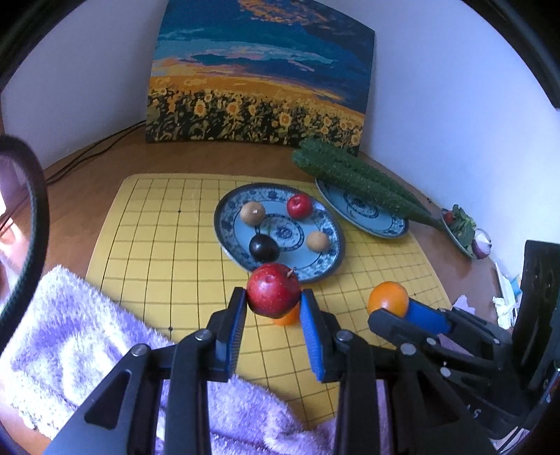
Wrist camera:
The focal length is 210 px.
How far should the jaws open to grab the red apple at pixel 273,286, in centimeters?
2.9

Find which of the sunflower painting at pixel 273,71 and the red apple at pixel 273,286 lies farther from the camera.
sunflower painting

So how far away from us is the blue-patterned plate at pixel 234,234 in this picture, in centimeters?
21.8

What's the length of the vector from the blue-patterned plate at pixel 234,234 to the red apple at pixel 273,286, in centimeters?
12.1

